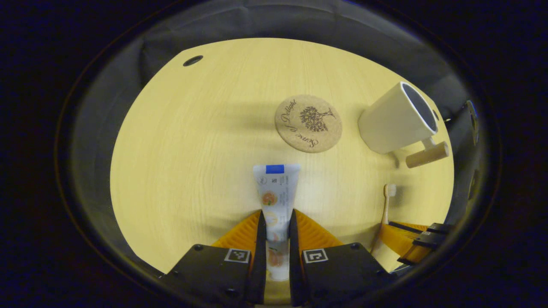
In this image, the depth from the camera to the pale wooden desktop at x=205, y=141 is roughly 17.4 cm.
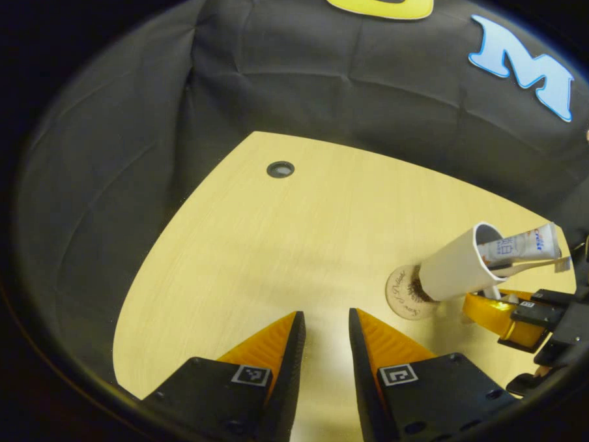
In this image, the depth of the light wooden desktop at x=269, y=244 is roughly 29.0 cm.
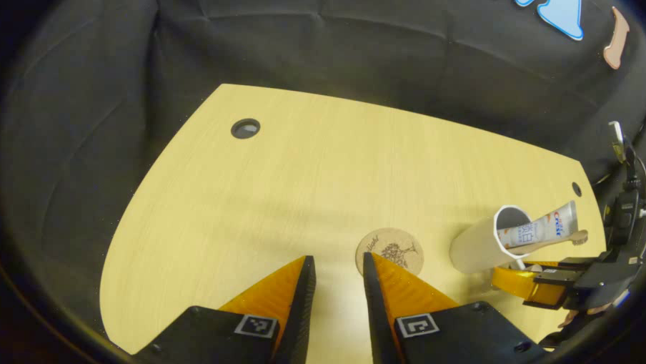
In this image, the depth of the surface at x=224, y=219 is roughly 26.4 cm.
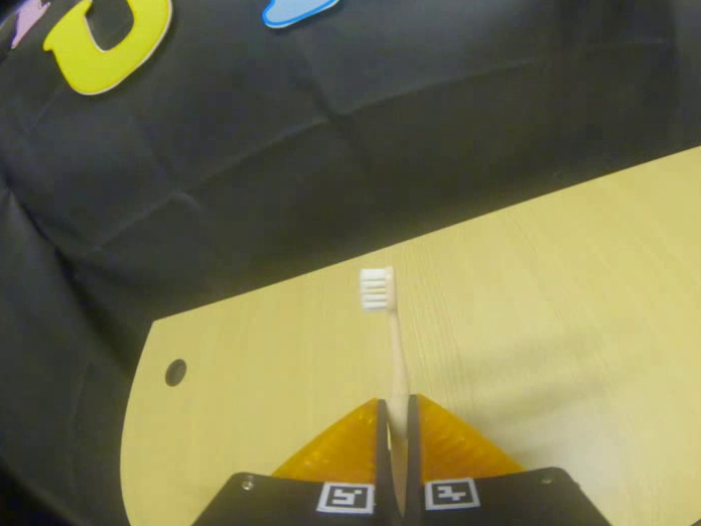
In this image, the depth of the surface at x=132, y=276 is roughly 69.5 cm.
